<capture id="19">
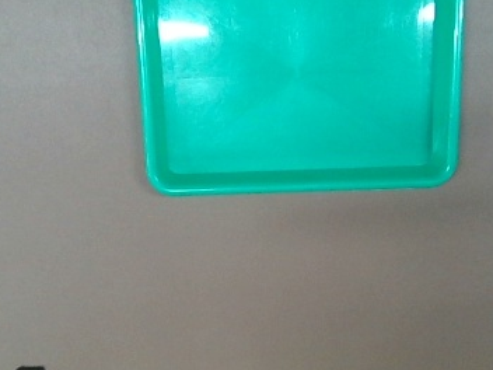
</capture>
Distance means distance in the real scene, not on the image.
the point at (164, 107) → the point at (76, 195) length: 0.147 m.
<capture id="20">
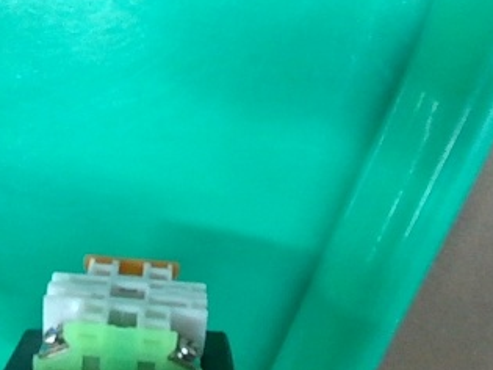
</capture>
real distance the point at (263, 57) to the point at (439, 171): 0.057 m.
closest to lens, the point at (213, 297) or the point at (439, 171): The point at (439, 171).
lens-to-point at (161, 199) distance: 0.193 m.
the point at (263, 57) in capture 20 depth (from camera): 0.178 m.
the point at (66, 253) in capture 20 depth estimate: 0.199 m.
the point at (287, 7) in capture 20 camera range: 0.173 m.
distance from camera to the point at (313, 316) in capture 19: 0.655 m.
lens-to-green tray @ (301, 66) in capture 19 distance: 0.594 m.
